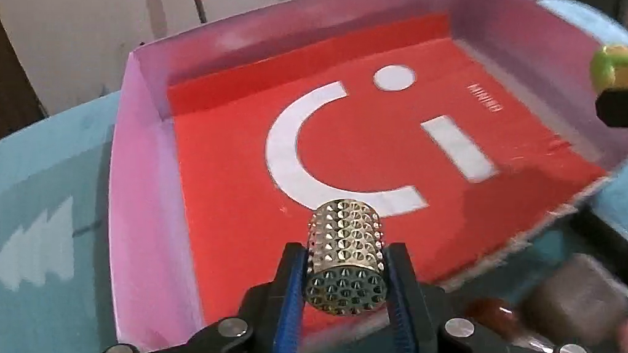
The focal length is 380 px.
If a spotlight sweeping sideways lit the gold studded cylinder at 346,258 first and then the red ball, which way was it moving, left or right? right
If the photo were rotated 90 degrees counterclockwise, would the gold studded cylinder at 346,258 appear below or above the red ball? below
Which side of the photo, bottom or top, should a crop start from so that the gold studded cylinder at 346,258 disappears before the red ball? top
